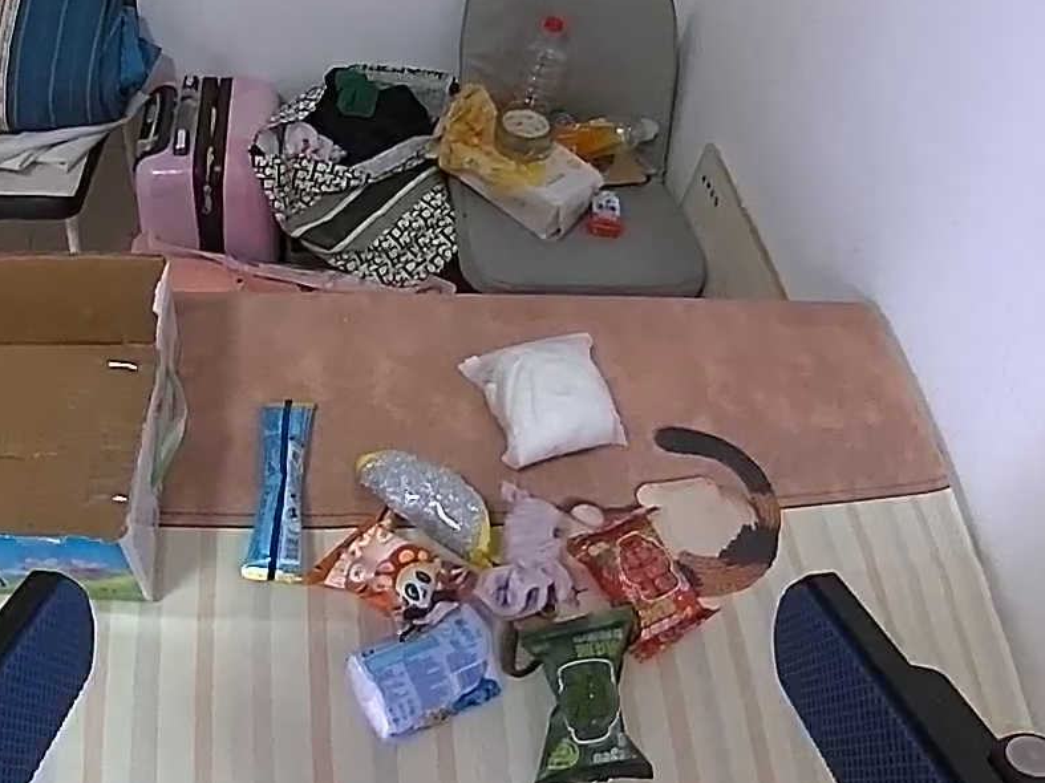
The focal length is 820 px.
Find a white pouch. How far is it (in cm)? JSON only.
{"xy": [547, 400], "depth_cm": 67.1}
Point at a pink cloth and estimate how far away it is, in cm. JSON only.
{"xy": [705, 372], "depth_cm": 77.9}
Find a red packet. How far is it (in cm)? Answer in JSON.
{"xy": [640, 572], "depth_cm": 59.8}
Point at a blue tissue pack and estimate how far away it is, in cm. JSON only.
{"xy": [425, 677], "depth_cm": 52.3}
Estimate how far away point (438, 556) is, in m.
0.616
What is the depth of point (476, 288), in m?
1.272
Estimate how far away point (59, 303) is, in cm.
65.7
